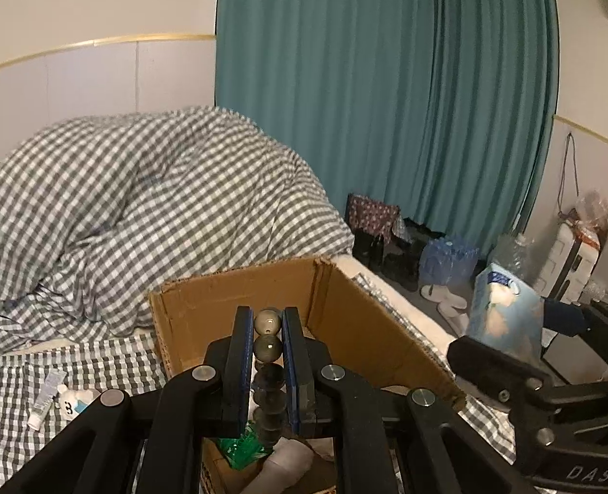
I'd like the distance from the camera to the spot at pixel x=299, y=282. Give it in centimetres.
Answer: 41
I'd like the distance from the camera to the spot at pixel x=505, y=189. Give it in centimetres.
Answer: 157
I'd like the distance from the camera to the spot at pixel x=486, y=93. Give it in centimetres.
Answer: 151
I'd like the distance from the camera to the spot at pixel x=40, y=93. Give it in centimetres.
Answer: 68
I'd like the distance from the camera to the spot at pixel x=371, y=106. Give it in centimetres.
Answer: 166
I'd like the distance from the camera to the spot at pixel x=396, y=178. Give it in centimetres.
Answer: 204
